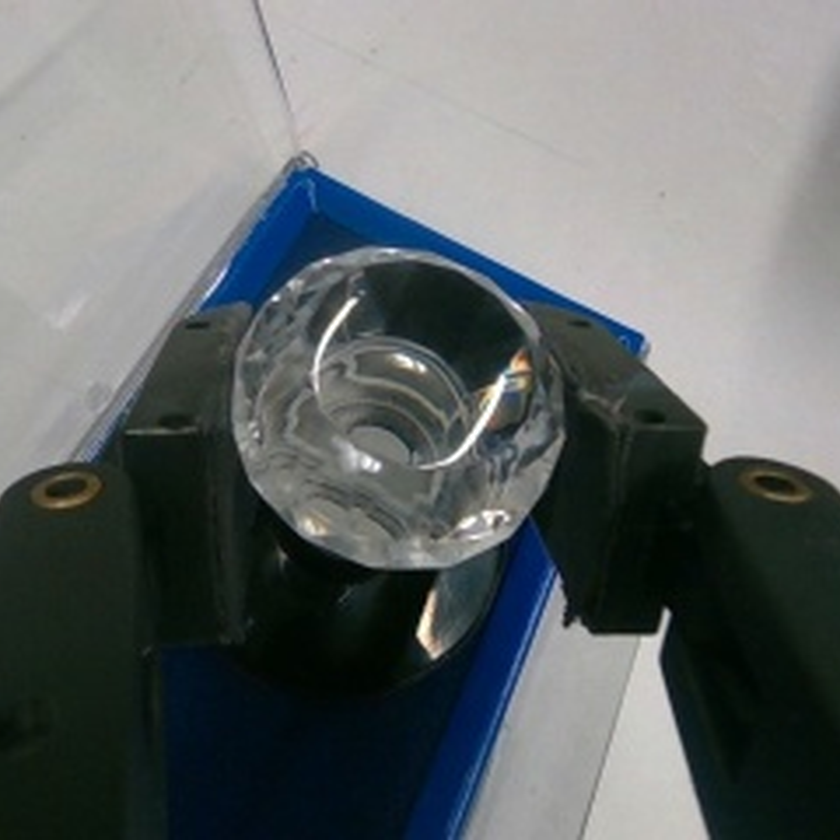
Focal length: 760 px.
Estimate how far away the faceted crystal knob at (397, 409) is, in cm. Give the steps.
Physical size ≈ 4.1 cm
Edges: (397, 250), (397, 568)
Apparent size = 568 − 250 = 318 px
Distance from the camera = focal length × physical size / apparent size = 760 × 4.1 / 318 = 9.8 cm
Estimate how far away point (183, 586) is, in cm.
8.5
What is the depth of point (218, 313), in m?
0.111
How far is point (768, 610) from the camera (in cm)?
6.1
